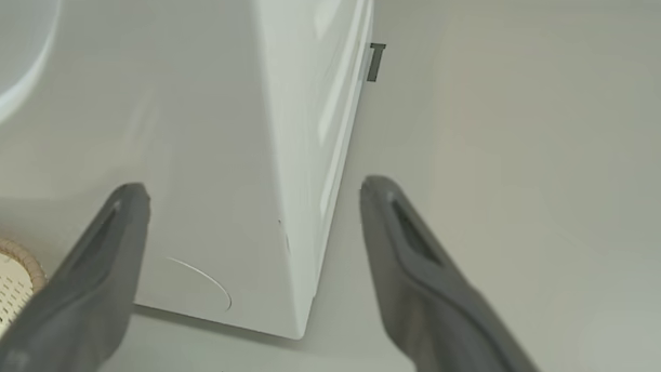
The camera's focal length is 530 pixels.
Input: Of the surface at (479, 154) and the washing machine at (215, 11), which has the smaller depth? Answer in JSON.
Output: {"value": "washing machine at (215, 11)"}
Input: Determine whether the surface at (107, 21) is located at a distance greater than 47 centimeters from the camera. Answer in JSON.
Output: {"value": false}
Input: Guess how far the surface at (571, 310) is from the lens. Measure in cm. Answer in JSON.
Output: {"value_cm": 50.6}
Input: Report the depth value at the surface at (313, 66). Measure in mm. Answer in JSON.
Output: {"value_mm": 312}
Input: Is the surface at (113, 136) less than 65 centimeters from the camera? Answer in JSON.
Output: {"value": true}
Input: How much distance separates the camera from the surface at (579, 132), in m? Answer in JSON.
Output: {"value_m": 0.633}
